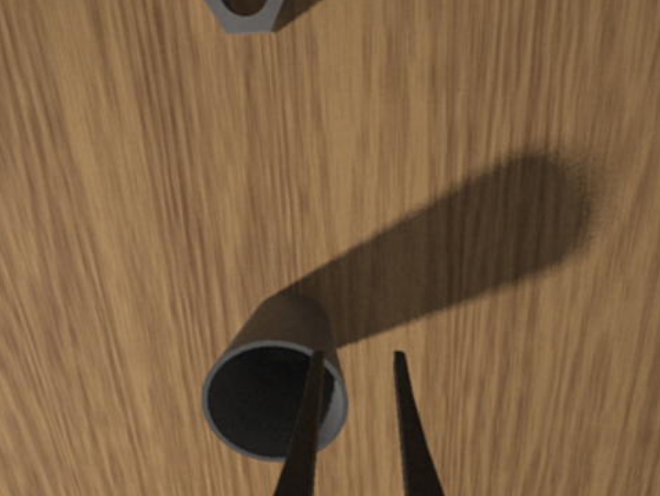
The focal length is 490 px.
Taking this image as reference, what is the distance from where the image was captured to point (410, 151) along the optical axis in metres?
0.29

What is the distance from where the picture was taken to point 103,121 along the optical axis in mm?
285

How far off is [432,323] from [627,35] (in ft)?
0.65

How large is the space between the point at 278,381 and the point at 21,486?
232 millimetres

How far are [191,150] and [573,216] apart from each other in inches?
9.13

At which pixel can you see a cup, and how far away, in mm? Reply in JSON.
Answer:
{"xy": [274, 380], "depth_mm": 315}

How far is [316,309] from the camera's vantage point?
305mm

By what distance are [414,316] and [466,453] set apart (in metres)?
0.12

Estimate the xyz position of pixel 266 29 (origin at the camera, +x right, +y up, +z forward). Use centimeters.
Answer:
(-3.1, 10.8, 24.7)

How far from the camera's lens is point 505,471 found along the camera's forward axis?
0.37 meters

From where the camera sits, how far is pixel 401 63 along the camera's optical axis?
0.884 ft

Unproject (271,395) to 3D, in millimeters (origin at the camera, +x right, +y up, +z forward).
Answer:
(-36, -91, 304)

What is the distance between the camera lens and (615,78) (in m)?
0.27

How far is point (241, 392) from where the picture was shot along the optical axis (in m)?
0.29

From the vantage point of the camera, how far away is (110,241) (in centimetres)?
31.0
